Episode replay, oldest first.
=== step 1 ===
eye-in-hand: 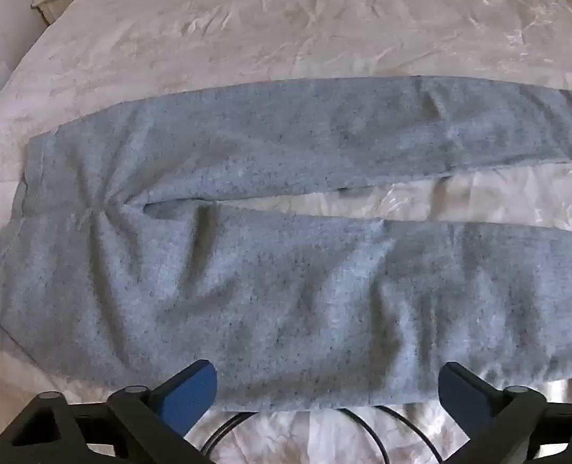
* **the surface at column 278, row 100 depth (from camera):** 50.6 cm.
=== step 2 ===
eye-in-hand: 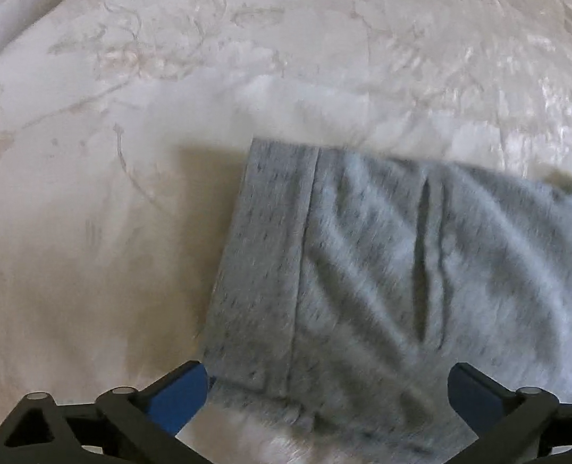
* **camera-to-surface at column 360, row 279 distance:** 18.9 cm.
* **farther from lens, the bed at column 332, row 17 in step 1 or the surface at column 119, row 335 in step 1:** The bed at column 332, row 17 in step 1.
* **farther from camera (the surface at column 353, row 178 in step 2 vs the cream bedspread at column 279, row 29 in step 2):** The cream bedspread at column 279, row 29 in step 2.
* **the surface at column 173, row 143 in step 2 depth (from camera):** 23.7 cm.
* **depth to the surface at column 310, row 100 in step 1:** 49.6 cm.
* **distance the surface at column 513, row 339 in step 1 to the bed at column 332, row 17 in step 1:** 56.3 cm.
